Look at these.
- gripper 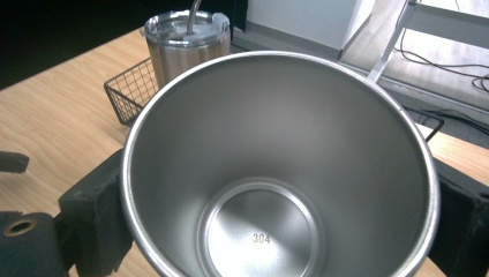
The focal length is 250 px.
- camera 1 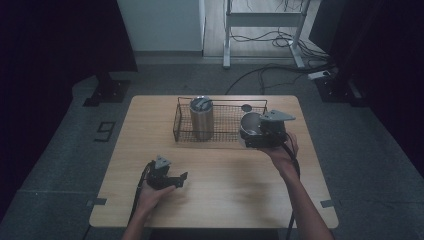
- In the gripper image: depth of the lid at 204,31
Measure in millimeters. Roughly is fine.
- approximately 256 millimetres
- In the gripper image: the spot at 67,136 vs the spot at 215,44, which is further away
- the spot at 67,136
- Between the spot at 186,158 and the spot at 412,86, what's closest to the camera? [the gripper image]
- the spot at 186,158
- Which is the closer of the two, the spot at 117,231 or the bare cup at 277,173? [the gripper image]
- the spot at 117,231
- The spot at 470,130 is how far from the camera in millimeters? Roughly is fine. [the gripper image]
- approximately 1338 millimetres
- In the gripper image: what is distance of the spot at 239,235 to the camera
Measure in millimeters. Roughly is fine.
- approximately 103 millimetres
